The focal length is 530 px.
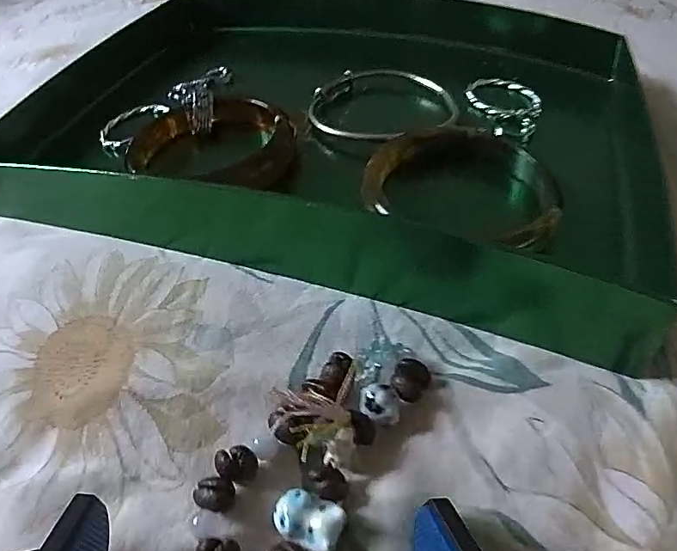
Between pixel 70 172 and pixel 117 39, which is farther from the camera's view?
pixel 117 39

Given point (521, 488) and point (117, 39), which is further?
point (117, 39)

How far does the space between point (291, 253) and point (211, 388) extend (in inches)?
1.92

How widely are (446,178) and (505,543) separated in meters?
0.140

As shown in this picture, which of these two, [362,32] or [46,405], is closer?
[46,405]

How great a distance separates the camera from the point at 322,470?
123 millimetres

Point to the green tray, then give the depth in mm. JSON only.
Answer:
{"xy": [249, 225], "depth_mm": 164}

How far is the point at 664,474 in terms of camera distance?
4.65 inches

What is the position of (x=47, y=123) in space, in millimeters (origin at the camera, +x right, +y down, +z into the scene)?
(-158, -92, 258)

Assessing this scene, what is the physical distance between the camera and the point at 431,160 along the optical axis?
0.214 m

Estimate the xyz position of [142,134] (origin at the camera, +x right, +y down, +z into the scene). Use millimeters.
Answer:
(-88, -68, 228)

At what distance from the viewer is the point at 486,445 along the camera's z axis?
129mm

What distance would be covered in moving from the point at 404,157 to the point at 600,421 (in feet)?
0.413

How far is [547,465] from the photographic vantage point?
124 millimetres

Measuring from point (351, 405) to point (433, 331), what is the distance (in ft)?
0.119

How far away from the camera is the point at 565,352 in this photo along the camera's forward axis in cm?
14.7

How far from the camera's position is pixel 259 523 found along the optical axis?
117 millimetres

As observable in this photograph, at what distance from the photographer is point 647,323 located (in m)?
0.128
